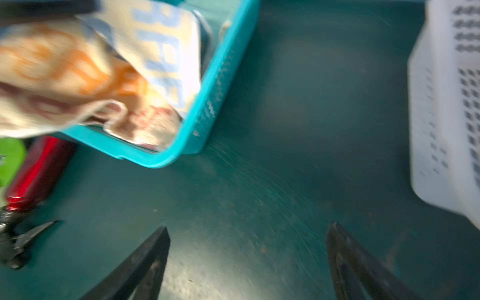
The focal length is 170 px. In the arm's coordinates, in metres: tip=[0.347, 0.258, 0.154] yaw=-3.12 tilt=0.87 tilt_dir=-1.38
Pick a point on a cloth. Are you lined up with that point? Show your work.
Cloth: pixel (107, 68)
Where the gripper would land, going straight down: (259, 220)
Gap right in the image ~ -0.177 m
Gap up in the image ~ 0.170 m
Image right, in the arm's axes = (cos(yaw), sin(yaw)) = (cos(-3.12), sin(-3.12)) = (-1.000, -0.022)
Image up, in the arm's axes = (-sin(yaw), cos(yaw)) = (0.022, -1.000)
Move = gap right * image right + gap up * image up = -0.177 * (-1.000, -0.022) + 0.170 * (0.022, -1.000) = (0.181, -0.166) m
New position = tip + move = (0.347, 0.258) + (0.181, -0.166) = (0.528, 0.092) m
Distance to move = sqrt(0.181**2 + (-0.166)**2) = 0.246 m
Lined up (within 0.02 m)? 0.246 >= 0.02, so no
